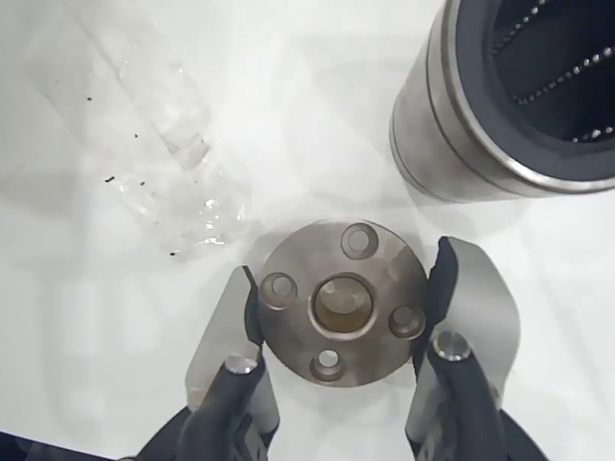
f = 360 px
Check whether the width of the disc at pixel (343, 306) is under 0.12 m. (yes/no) Yes
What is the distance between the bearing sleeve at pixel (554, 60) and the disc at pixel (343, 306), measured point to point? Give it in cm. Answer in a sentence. The disc at pixel (343, 306) lies at a distance from the bearing sleeve at pixel (554, 60) of about 8.8 cm.
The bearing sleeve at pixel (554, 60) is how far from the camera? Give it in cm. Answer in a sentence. Looking through the camera, the bearing sleeve at pixel (554, 60) is about 8.7 cm away.
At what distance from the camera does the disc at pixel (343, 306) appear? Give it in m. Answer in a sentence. The depth of the disc at pixel (343, 306) is 0.111 m.
